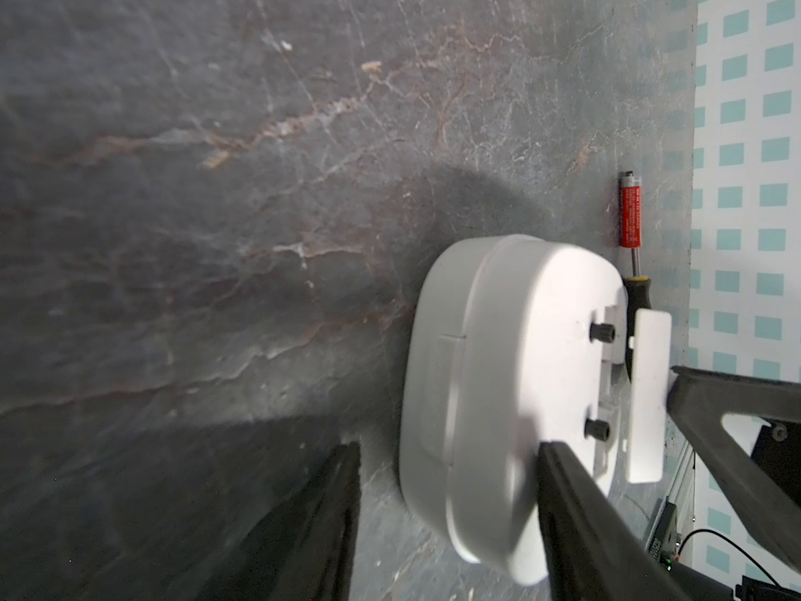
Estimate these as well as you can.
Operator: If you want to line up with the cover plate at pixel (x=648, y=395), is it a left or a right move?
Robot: right
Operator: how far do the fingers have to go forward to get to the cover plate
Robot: ~1.9 inches
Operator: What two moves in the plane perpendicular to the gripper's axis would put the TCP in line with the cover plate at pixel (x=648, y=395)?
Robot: right by 3.2 inches, down by 1.0 inches
